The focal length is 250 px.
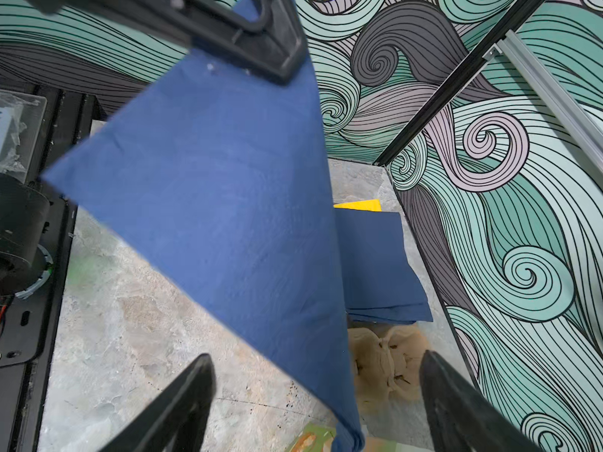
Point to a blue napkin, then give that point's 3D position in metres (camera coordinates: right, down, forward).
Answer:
[218,219], at (-0.023, -0.002, 0.075)

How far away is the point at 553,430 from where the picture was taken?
0.465 meters

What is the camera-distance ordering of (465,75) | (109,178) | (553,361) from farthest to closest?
(465,75) > (553,361) > (109,178)

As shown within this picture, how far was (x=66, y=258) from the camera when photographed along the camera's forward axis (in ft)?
1.190

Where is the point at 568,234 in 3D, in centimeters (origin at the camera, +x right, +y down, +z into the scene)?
(49.9, 1.4, 44.5)

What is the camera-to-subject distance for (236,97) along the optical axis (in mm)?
81

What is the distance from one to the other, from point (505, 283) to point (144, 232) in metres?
0.687

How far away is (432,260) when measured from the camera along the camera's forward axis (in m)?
0.687

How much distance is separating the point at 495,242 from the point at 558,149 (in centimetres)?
20.4

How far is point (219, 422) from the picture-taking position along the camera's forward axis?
34.7 centimetres

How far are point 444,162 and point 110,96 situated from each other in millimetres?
758

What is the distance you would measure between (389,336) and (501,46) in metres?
0.609

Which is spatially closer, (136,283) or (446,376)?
(446,376)

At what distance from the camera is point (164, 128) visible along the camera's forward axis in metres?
0.073

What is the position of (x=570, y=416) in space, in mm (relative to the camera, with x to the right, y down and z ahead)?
(498, 331, 444)

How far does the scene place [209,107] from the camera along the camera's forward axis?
78 millimetres

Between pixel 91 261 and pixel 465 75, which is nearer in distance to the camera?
pixel 91 261

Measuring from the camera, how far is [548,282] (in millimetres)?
472
